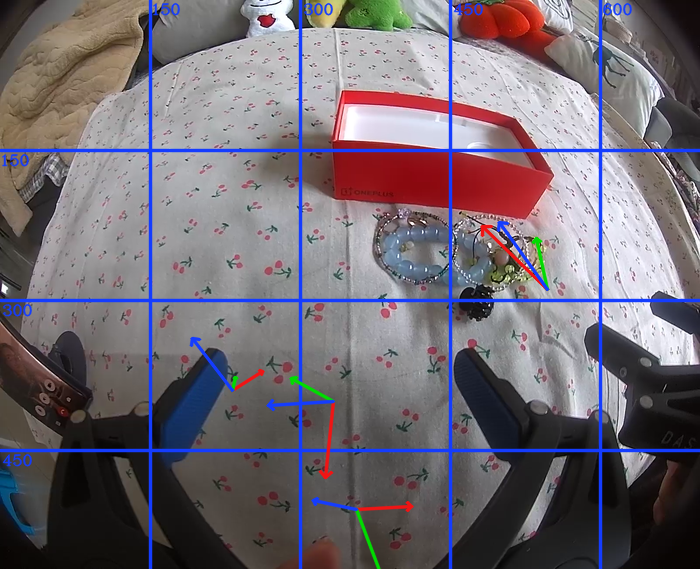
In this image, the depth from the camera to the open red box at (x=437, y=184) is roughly 18 centimetres.
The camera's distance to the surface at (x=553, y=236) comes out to 19 centimetres.
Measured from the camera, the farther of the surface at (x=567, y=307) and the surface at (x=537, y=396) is the surface at (x=567, y=307).
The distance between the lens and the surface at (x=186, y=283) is 17 centimetres.
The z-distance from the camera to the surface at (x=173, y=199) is 21 centimetres.
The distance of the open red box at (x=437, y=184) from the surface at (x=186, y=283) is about 20 centimetres.
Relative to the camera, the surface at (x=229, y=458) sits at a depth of 12 centimetres.
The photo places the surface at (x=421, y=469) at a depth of 11 centimetres.
